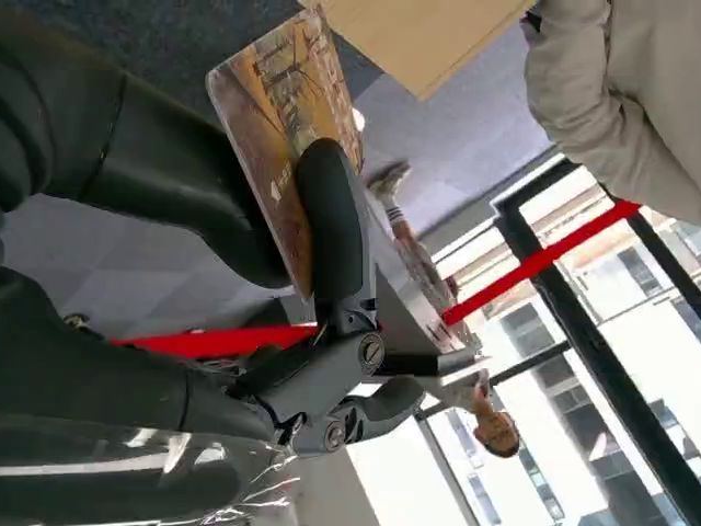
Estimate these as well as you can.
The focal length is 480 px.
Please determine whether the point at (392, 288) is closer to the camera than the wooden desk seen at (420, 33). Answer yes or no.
No.

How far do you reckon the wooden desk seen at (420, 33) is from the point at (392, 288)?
About 0.75 m.

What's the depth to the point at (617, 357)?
2.94 m, roughly.

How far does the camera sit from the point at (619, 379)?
2.87 m or so.

